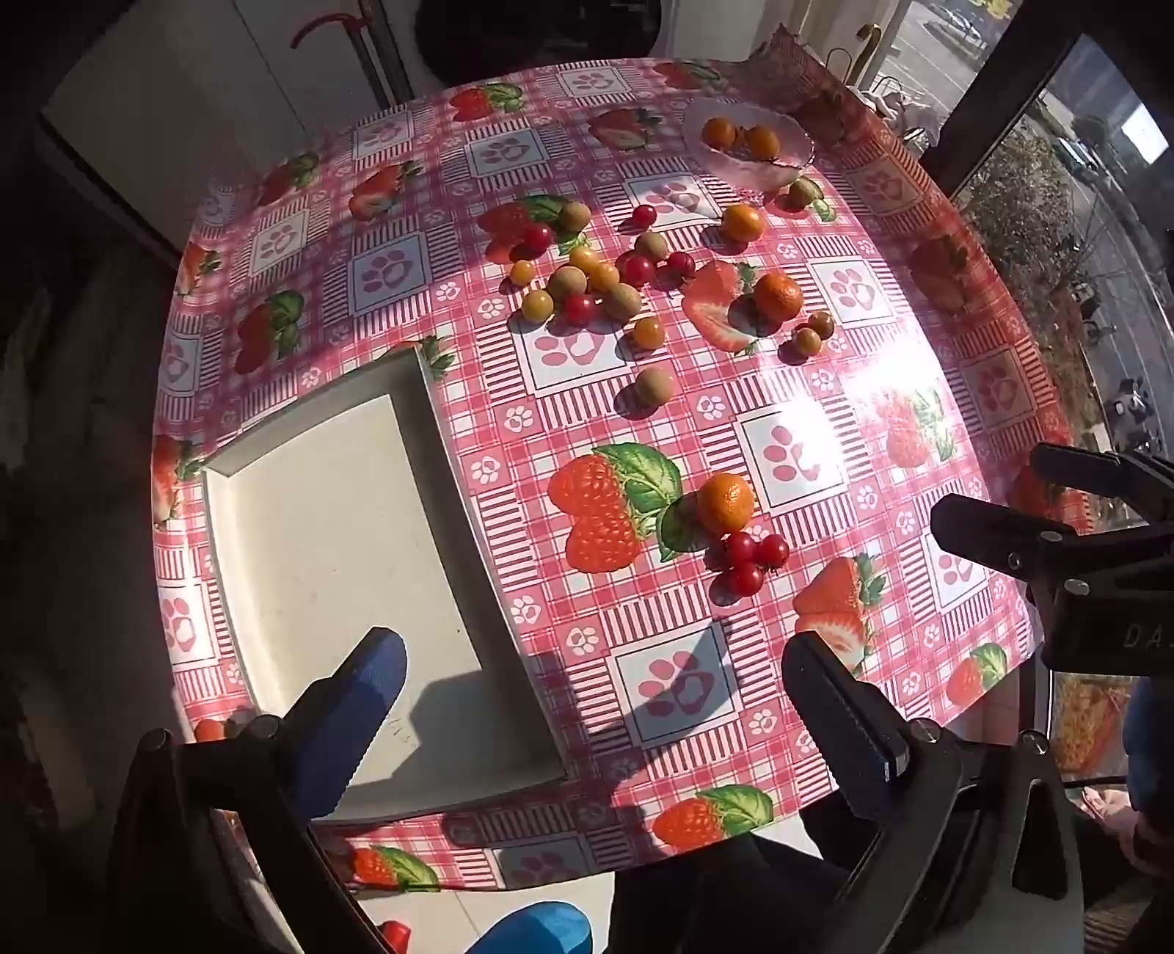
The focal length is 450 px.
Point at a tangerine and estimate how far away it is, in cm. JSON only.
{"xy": [723, 498], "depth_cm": 26.0}
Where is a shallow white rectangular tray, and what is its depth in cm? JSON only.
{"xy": [340, 518], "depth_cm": 28.9}
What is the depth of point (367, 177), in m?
0.348
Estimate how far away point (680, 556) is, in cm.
28.6
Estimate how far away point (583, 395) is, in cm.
30.4
